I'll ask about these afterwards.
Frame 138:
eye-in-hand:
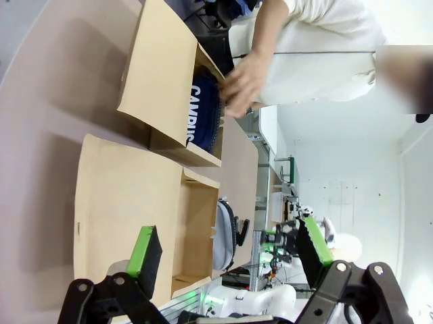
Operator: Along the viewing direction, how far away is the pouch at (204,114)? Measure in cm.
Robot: 57.0 centimetres
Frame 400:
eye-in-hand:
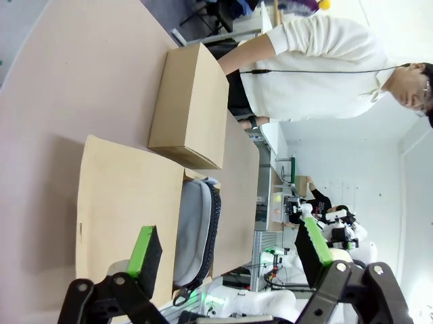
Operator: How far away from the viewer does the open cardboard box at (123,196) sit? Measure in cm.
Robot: 31.3 centimetres
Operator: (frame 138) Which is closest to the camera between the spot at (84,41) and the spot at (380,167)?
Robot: the spot at (84,41)
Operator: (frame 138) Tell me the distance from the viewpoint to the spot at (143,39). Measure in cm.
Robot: 29.7 centimetres
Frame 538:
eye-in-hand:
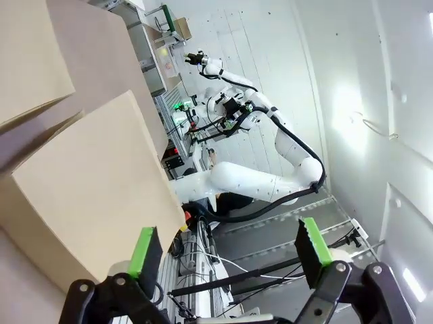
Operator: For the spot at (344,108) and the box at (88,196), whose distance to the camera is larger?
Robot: the spot at (344,108)
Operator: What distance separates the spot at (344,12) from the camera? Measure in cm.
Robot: 192.7 centimetres
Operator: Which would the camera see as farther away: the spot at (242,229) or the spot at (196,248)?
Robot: the spot at (242,229)
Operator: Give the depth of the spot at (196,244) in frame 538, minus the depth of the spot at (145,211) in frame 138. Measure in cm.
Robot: 82.1 centimetres
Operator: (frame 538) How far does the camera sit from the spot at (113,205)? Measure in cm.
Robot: 29.1 centimetres
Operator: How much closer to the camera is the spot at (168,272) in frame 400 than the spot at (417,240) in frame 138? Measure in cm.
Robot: 180.9 centimetres
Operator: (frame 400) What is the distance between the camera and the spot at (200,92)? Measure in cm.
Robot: 48.3 centimetres
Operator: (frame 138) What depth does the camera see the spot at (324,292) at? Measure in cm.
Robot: 8.0 centimetres
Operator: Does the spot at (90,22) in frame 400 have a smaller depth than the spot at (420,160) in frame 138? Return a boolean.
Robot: true
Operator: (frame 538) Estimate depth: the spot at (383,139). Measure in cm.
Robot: 215.9 centimetres
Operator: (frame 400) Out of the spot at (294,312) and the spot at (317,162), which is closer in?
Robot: the spot at (294,312)
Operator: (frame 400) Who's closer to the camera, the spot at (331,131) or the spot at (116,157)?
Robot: the spot at (116,157)
